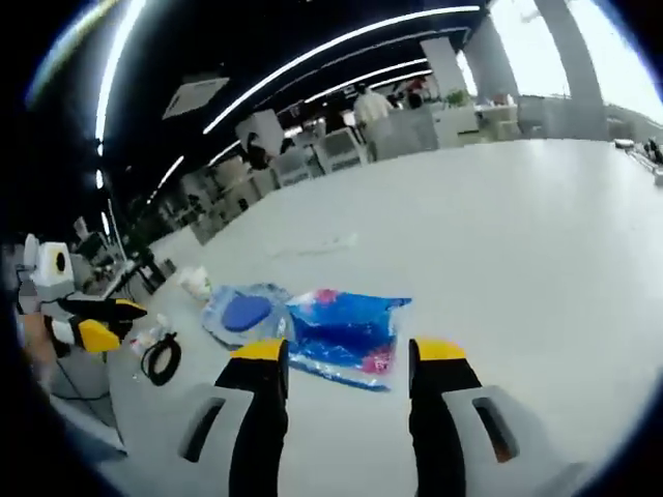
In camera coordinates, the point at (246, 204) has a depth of 4.46 meters.
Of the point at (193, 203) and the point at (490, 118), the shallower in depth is the point at (490, 118).
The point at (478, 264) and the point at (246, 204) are 4.89 meters apart.
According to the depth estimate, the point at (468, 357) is 0.15 meters from the camera.
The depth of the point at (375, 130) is 1.40 meters.
